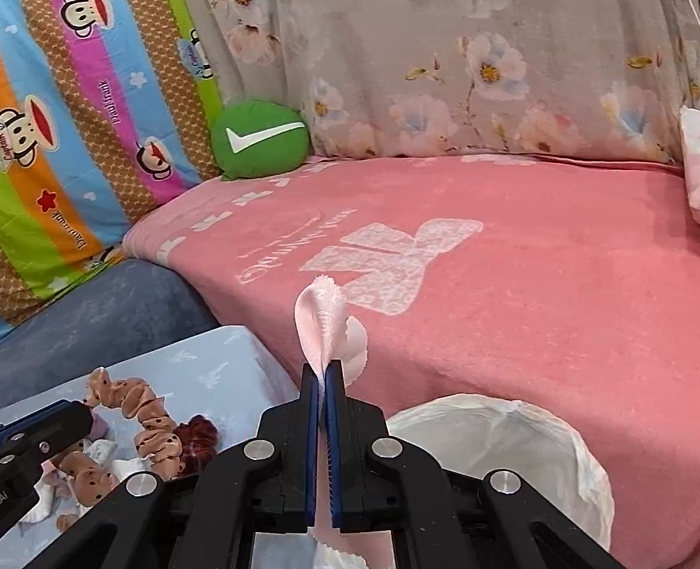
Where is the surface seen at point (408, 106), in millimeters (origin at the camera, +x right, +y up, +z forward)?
(169, 496, 957)

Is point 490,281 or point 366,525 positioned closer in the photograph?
point 366,525

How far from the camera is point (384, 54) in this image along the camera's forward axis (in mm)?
880

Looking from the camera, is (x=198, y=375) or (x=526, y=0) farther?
(x=526, y=0)

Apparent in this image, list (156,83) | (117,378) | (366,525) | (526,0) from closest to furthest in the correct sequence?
(366,525) → (117,378) → (526,0) → (156,83)

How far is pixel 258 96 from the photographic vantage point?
124.9 cm

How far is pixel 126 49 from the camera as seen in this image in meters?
0.869

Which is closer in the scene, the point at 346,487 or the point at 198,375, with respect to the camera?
the point at 346,487

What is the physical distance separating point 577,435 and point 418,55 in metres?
0.910

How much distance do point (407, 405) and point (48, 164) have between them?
1.097m

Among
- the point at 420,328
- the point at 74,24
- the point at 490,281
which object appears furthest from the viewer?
the point at 74,24

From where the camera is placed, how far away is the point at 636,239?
44.6cm

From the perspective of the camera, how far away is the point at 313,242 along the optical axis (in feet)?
2.242

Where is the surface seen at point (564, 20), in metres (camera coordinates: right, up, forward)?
(0.469, 0.558, 0.553)

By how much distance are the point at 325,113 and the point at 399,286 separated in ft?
2.810

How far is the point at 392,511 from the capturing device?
0.067 meters

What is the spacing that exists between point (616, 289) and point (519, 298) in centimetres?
13.4

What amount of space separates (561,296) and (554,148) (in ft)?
1.828

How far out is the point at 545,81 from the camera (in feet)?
2.213

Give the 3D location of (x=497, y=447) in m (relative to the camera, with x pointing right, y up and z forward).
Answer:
(0.159, -0.172, 0.351)

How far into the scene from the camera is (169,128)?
1.083 m

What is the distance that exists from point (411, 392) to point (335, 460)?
0.362 m

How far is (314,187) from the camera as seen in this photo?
96.8 cm
